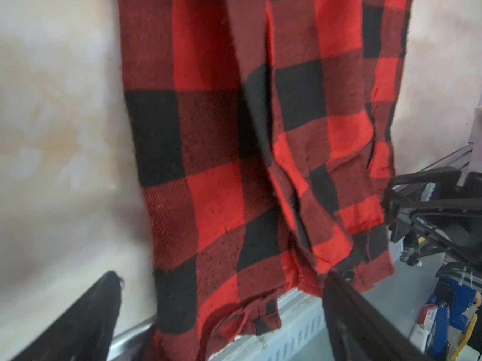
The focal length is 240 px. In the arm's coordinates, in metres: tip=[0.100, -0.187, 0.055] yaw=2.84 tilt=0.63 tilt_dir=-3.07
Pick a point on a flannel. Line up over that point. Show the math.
Flannel: pixel (265, 25)
Going straight down, the gripper lands at: (176, 237)
Gap right in the image: about 0.049 m
Gap up in the image: about 0.100 m
Image right, in the arm's axes = (cos(yaw), sin(yaw)) = (cos(2.84), sin(2.84)) = (-0.955, 0.297)
Image up, in the arm's axes = (-sin(yaw), cos(yaw)) = (-0.297, -0.955)
Move = gap right * image right + gap up * image up = 0.049 * (-0.955, 0.297) + 0.100 * (-0.297, -0.955) = (-0.076, -0.081) m
Goal = tip + move = (0.100, -0.187) + (-0.076, -0.081) = (0.024, -0.268) m
Length of the move = sqrt((-0.076)^2 + (-0.081)^2) = 0.111 m
Lined up before the move (within 0.02 m)? 0.111 >= 0.02, so no
